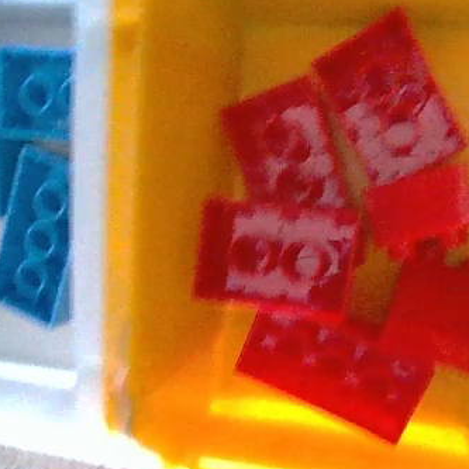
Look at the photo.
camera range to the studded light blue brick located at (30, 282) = 21.9 cm
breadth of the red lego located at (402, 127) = 3.0 cm
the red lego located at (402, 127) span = 4.7 cm
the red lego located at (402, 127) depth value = 17.1 cm
